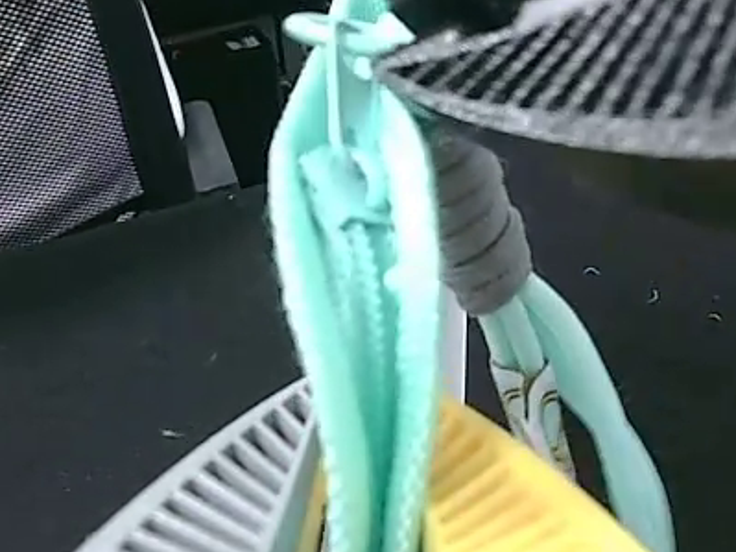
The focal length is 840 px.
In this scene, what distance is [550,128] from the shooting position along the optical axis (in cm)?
8.5

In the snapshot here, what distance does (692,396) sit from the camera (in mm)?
316

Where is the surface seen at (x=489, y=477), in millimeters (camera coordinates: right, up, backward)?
(14, -23, -97)

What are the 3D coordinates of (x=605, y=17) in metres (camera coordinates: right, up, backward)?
(0.025, 0.027, -0.086)

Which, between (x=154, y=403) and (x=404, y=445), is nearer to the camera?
(x=404, y=445)

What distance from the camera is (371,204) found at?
111mm

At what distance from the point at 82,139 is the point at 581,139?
2.132ft

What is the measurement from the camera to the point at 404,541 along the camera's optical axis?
94 mm

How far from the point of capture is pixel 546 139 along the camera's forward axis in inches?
3.37

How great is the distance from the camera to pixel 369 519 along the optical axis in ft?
0.316

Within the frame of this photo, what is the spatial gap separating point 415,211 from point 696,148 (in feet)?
0.139

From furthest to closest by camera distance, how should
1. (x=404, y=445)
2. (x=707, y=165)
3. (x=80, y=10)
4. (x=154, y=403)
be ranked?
(x=80, y=10) → (x=154, y=403) → (x=404, y=445) → (x=707, y=165)

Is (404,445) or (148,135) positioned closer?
(404,445)

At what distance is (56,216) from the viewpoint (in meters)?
0.712

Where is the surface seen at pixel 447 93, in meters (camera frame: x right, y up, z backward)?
(0.010, 0.024, -0.107)

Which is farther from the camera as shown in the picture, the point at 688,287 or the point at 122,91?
the point at 122,91

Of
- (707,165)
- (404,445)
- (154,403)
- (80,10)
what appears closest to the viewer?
(707,165)

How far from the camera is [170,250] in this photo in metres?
0.429

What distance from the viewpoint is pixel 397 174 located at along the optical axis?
111 mm

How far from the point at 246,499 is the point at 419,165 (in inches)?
1.86

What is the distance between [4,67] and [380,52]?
57.3 centimetres

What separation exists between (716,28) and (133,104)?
2.129ft

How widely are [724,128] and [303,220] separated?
55mm
